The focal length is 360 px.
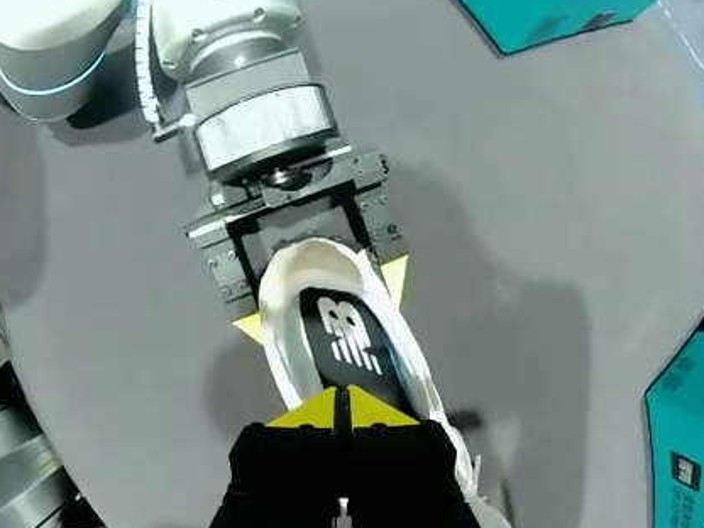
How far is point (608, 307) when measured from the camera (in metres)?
0.288

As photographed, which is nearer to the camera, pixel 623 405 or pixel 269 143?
pixel 269 143

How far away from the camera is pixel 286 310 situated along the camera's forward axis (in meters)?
0.203

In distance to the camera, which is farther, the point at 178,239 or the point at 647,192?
the point at 647,192

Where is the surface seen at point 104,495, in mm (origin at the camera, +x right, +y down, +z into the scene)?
(-263, 250, 256)

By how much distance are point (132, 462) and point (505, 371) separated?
0.357 metres

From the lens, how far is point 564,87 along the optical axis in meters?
0.292

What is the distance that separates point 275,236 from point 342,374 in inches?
4.64

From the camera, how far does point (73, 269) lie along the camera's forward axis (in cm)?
26.4

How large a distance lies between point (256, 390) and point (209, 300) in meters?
0.082

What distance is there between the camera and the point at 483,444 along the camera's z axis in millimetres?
278

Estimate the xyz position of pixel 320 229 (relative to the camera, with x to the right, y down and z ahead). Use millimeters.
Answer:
(-24, -27, 278)

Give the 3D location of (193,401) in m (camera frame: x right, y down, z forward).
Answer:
(-0.133, 0.117, 0.267)

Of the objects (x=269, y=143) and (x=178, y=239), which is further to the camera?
(x=178, y=239)

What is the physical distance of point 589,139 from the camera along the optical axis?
0.958ft

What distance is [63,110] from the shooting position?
0.208 m

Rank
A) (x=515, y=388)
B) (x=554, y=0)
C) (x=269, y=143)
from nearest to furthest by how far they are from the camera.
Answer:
(x=269, y=143) → (x=554, y=0) → (x=515, y=388)

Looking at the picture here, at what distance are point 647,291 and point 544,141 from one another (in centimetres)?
20.1

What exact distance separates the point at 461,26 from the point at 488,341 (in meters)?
0.300

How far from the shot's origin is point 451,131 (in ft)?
0.934

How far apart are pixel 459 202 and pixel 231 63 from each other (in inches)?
7.95

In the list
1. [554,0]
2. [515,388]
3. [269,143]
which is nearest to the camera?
[269,143]

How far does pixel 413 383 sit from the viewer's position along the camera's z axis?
0.649 ft
